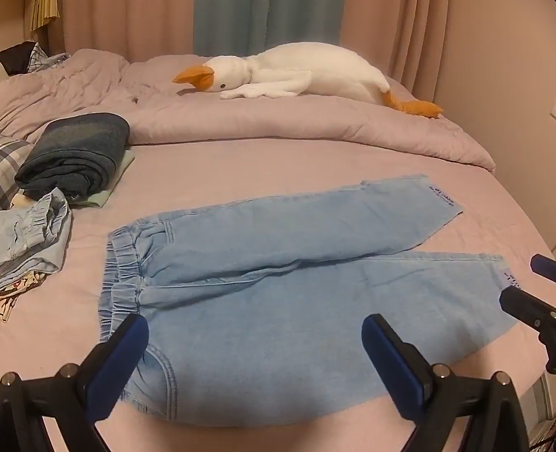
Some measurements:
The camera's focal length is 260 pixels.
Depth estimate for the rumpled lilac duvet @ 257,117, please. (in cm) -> Approx. 52.5 centimeters
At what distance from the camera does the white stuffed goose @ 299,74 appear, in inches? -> Approx. 24.7 inches
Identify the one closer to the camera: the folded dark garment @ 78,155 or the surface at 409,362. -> The surface at 409,362
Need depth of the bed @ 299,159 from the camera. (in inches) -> Approx. 19.8 inches
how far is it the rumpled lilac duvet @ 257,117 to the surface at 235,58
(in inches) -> Approx. 13.1 inches
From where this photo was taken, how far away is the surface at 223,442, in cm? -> Approx. 15.9 centimeters
